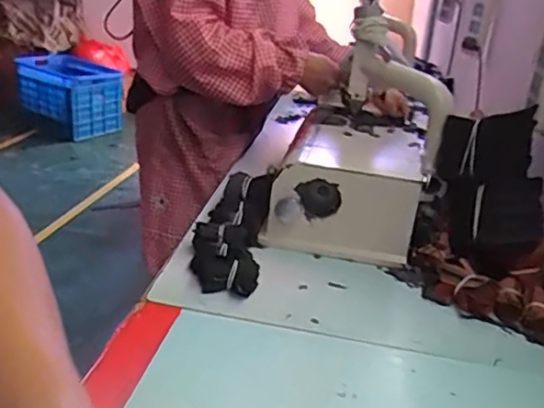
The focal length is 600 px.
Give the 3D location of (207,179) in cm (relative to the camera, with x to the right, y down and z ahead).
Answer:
(-13.8, -5.2, 127.7)

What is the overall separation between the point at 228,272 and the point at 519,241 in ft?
1.37

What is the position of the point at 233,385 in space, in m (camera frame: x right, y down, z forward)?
(-0.046, 0.220, 0.730)

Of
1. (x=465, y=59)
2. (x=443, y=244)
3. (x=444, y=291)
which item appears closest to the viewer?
(x=444, y=291)

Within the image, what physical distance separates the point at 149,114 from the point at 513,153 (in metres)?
0.74

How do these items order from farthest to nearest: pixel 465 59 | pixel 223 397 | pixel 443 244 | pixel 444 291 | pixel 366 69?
pixel 465 59, pixel 366 69, pixel 443 244, pixel 444 291, pixel 223 397

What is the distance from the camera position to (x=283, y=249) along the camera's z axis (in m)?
0.95

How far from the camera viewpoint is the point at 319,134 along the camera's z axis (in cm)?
107.4

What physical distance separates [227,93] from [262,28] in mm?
191

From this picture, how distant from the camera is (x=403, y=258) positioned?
0.94 metres

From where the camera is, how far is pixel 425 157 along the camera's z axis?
40.13 inches

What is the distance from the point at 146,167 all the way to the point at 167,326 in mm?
611

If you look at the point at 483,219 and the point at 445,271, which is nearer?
the point at 445,271

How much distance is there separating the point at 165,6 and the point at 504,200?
70.4 cm

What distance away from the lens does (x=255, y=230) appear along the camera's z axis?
95.2cm

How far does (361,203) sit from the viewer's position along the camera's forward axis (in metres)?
0.93

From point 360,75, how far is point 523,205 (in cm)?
37.1

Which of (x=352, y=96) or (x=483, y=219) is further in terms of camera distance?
(x=352, y=96)

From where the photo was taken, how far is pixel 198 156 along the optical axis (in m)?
1.27

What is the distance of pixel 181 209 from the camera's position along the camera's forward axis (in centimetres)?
129.7

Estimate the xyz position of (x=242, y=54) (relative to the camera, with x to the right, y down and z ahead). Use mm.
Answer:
(-57, -285, 1152)

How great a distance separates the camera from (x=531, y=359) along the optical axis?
760 millimetres

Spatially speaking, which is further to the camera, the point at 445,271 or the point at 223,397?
the point at 445,271
